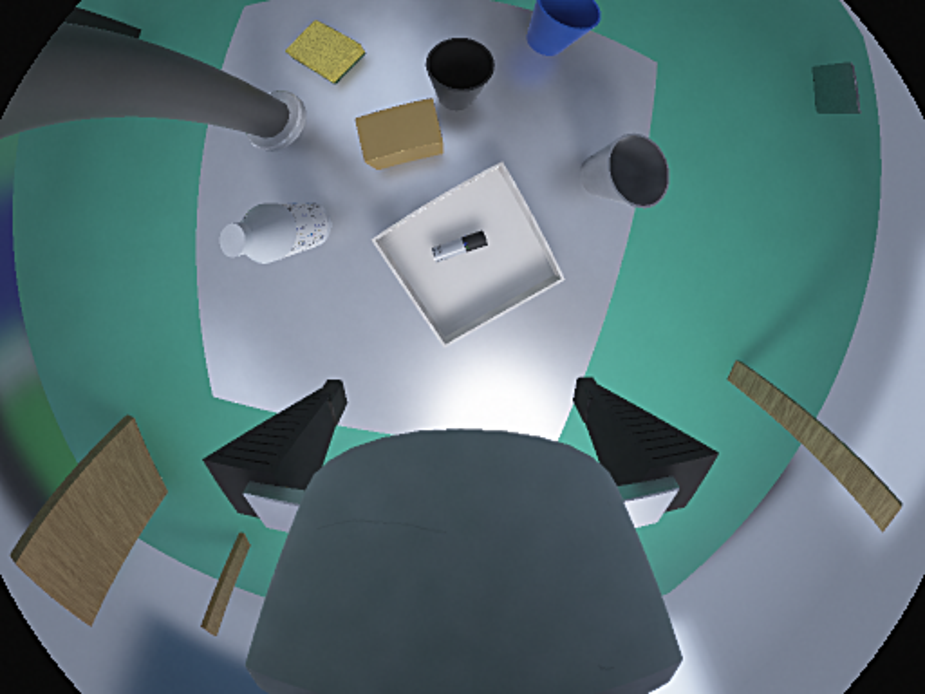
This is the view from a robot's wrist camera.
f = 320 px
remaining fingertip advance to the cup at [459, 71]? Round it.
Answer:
12 in
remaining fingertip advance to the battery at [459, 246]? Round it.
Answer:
12 in
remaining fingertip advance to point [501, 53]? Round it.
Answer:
13 in
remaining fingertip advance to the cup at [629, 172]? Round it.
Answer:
12 in
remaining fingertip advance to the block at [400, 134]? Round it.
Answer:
10 in
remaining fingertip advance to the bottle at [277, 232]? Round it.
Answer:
7 in
